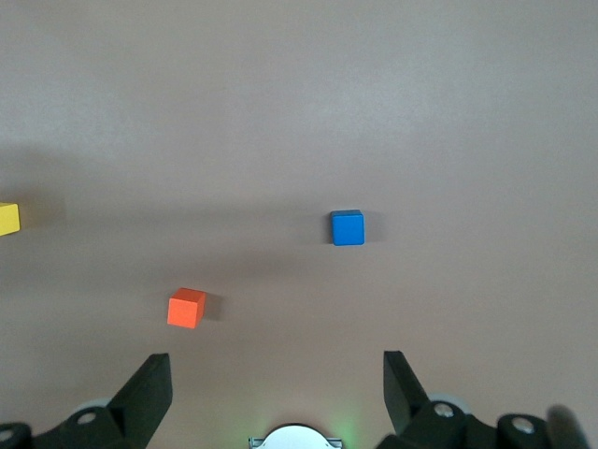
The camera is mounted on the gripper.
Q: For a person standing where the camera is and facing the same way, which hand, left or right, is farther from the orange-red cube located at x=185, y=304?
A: right
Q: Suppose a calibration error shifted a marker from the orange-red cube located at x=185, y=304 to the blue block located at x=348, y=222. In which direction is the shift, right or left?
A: right
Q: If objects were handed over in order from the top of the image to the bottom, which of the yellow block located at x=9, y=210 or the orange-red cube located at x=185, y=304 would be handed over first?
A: the yellow block
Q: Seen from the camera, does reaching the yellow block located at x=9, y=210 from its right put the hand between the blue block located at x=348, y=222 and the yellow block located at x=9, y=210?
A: yes
